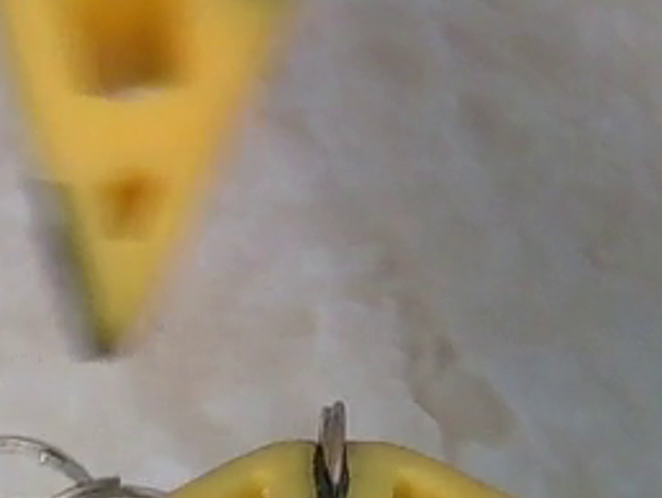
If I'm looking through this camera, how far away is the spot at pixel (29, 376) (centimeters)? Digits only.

33.4

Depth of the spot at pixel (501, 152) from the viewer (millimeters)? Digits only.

390

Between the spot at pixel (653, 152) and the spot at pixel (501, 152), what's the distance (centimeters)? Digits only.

6.1

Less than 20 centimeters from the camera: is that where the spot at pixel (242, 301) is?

no

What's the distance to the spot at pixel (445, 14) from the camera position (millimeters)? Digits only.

420

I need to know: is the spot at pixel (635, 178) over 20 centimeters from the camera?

yes

